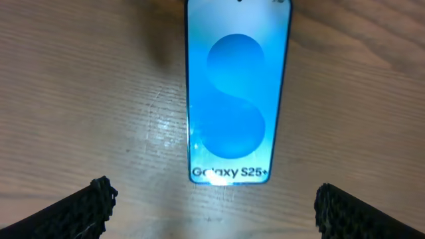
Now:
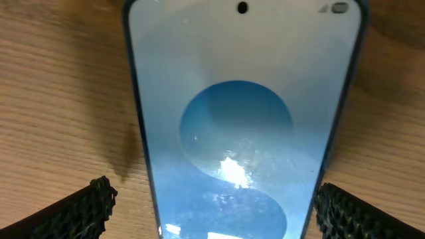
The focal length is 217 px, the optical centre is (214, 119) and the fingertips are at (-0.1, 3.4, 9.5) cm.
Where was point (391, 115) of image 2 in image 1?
[314, 58]
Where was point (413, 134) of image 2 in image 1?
[326, 68]
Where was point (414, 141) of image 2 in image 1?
[327, 73]
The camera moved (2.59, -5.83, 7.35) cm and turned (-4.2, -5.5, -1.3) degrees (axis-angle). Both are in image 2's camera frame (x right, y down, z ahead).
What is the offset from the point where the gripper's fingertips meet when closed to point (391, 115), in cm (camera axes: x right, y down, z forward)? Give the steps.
Match in image 1: (314, 58)
Lens distortion: small
With the camera's turn undone = (314, 58) rotated by (4.2, 5.5, 1.3) degrees = (345, 39)
Shift in y = 39 - 115 = -76 px
Pixels from centre = 39 - 119 = -80 px
Depth = (focal length * move down - pixels from centre * move ahead) / shift = (217 * (-5.83) - (-80) * 7.35) / (-76) = (-1265.11 - (-588)) / (-76) = -677.11 / (-76) = 8.9 cm
Right of the camera ~ 7.4 cm
Down from the camera ~ -0.2 cm
Offset = (right, down, depth) - fingertips = (7.4, -0.2, 8.9) - (-0.1, 3.4, 9.5) = (7.5, -3.6, -0.6) cm
Between the fingers? no
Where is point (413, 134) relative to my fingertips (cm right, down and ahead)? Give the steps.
Match in image 1: (326, 68)
Lens distortion: small
With the camera's turn undone = (326, 68) rotated by (4.2, 5.5, 1.3) degrees = (358, 50)
Shift in y = 50 - 134 = -84 px
Pixels from centre = 50 - 119 = -69 px
Depth = (focal length * move down - pixels from centre * move ahead) / shift = (217 * (-5.83) - (-69) * 7.35) / (-84) = (-1265.11 - (-507.15)) / (-84) = -757.96 / (-84) = 9.0 cm
Right of the camera ~ 8.4 cm
Down from the camera ~ 0.6 cm
Offset = (right, down, depth) - fingertips = (8.4, 0.6, 9.0) - (-0.1, 3.4, 9.5) = (8.5, -2.8, -0.5) cm
Between the fingers? no
